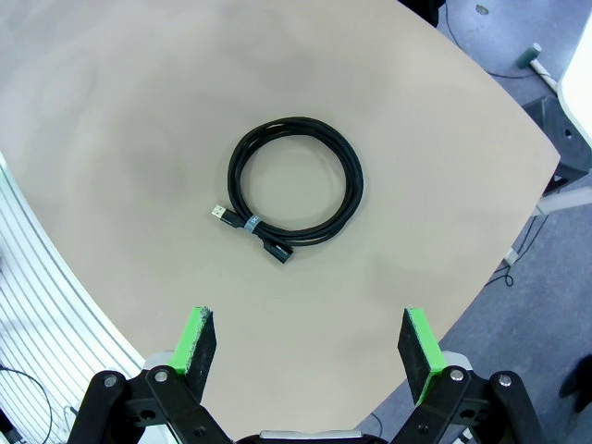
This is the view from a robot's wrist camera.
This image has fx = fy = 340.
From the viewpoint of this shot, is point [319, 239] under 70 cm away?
yes
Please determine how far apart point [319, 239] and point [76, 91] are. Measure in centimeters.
about 42.3 cm
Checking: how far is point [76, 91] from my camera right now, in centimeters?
about 39.7 cm
